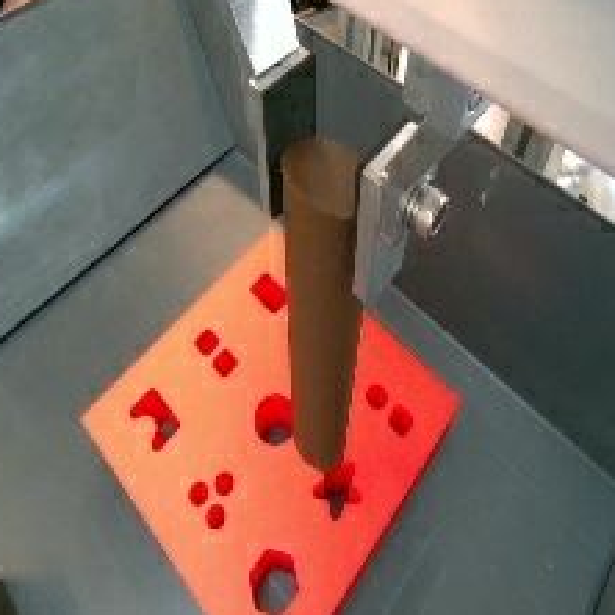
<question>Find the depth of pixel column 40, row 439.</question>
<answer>Roughly 39.8 cm</answer>
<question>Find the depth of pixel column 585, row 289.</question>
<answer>Roughly 35.4 cm</answer>
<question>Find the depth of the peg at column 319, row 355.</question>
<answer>Roughly 17.5 cm</answer>
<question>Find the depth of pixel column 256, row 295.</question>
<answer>Roughly 42.9 cm</answer>
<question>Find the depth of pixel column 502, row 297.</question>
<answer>Roughly 40.4 cm</answer>
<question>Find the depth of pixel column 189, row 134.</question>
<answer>Roughly 55.2 cm</answer>
